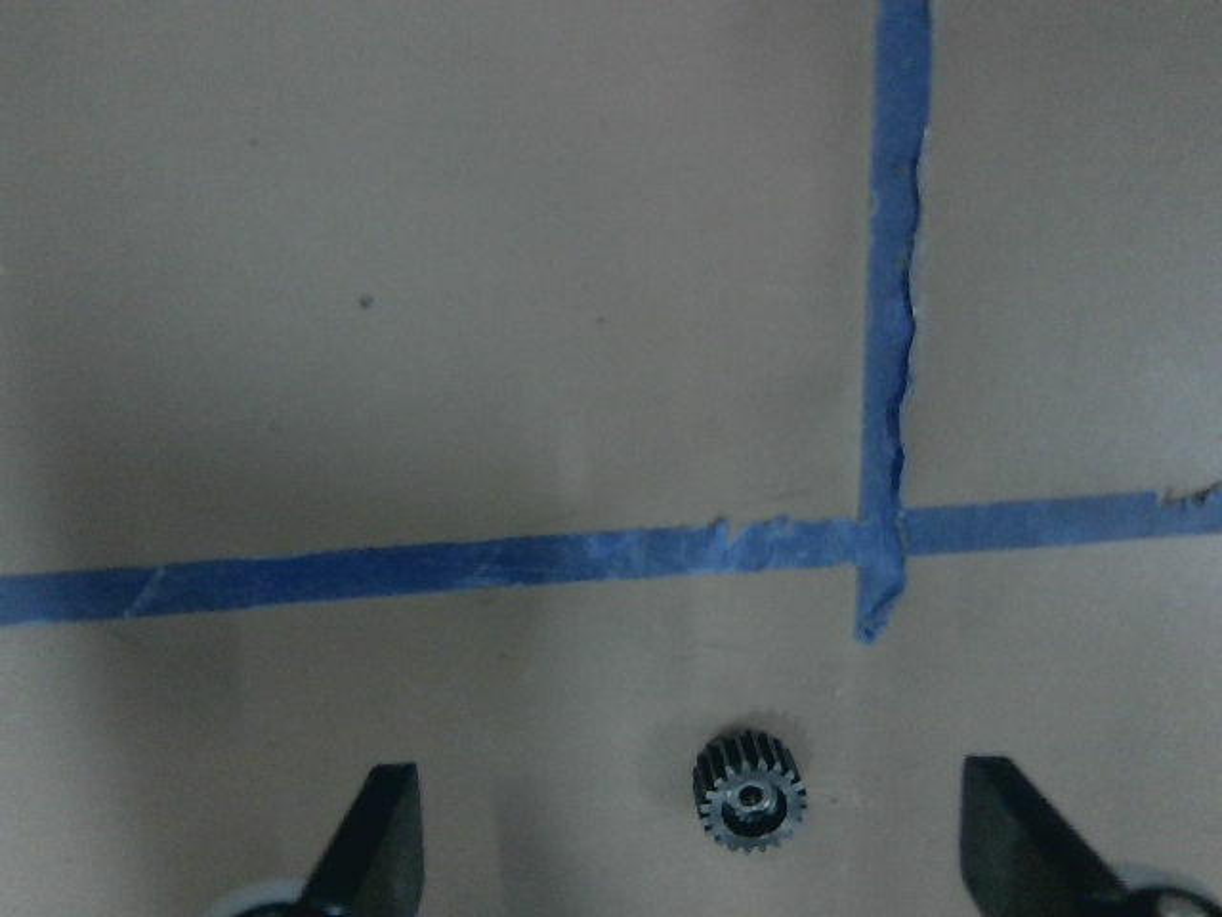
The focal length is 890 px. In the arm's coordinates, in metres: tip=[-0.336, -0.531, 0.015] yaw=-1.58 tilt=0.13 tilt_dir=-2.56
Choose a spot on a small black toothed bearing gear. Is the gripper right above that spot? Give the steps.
Small black toothed bearing gear: at (749, 788)
Spot straight below the gripper: (670, 723)
Gap right in the picture ~ 0.015 m
Gap up in the picture ~ -0.012 m
Picture right, in the arm's axes = (cos(yaw), sin(yaw)) = (cos(-1.58), sin(-1.58)) = (-0.009, -1.000)
Picture up, in the arm's axes = (-sin(yaw), cos(yaw)) = (1.000, -0.009)
Move = gap right * picture right + gap up * picture up = 0.015 * (-0.009, -1.000) + (-0.012) * (1.000, -0.009) = (-0.012, -0.015) m
Goal = tip + move = (-0.336, -0.531) + (-0.012, -0.015) = (-0.348, -0.546) m
Length of the move = sqrt((-0.012)**2 + (-0.015)**2) = 0.019 m
Lined up (within 0.02 m)? 0.019 < 0.02, so yes
